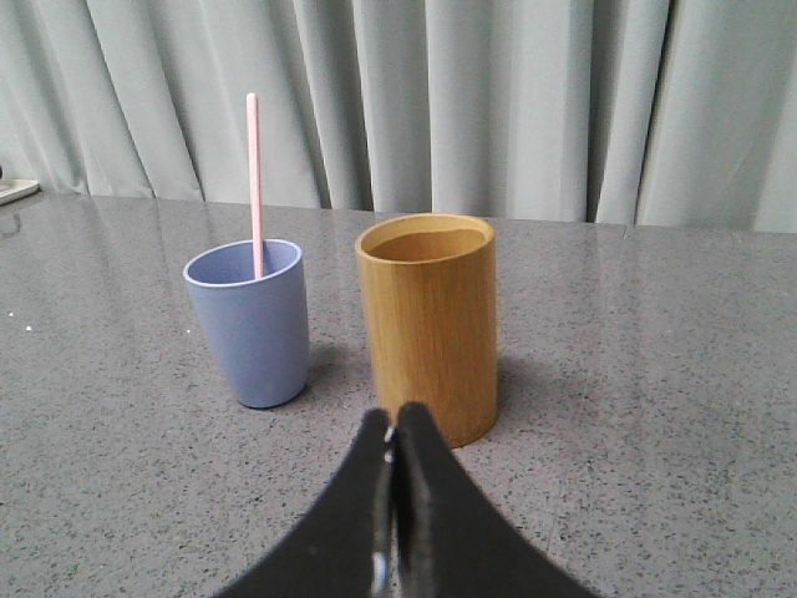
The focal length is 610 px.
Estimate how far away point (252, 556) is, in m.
0.323
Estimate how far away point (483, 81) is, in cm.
71.0
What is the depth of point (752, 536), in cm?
30.6
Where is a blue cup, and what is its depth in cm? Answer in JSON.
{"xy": [253, 320], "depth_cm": 39.4}
